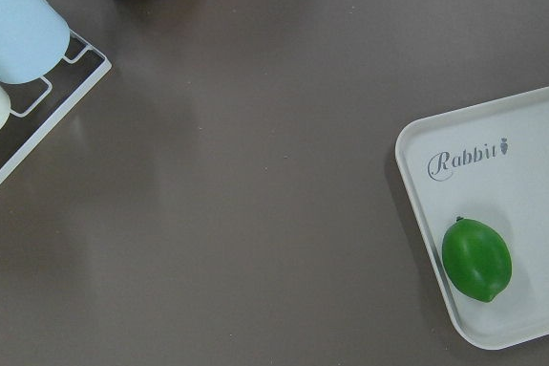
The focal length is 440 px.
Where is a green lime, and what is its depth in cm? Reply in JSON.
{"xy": [476, 258], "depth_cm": 37.3}
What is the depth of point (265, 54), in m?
0.465
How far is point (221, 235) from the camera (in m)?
0.420
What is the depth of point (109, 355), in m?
0.394
